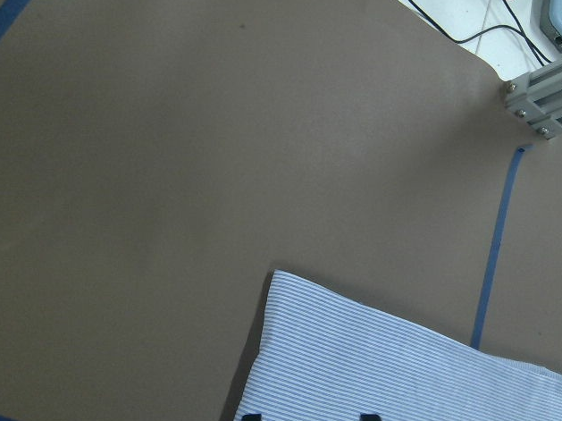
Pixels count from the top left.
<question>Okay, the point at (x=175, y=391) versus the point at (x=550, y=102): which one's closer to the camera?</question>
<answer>the point at (x=175, y=391)</answer>
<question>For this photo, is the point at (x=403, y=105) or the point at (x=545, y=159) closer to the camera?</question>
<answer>the point at (x=403, y=105)</answer>
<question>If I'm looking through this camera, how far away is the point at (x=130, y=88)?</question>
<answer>~10.3 inches</answer>
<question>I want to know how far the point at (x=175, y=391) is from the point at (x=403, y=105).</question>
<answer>~11.0 inches</answer>
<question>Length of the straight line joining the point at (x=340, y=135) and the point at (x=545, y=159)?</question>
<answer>~9.4 inches</answer>
